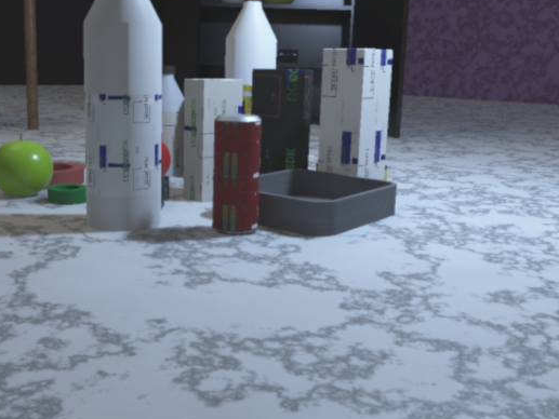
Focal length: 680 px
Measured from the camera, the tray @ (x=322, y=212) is 30.5 inches away.
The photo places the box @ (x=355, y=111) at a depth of 37.3 inches.
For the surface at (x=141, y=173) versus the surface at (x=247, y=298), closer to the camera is the surface at (x=247, y=298).
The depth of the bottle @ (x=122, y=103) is 28.9 inches.
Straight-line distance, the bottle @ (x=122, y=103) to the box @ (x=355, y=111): 13.8 inches.
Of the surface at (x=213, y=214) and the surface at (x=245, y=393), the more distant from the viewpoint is the surface at (x=213, y=214).
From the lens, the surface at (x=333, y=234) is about 31.0 inches away.
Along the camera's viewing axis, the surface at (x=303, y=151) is 42.0 inches out.
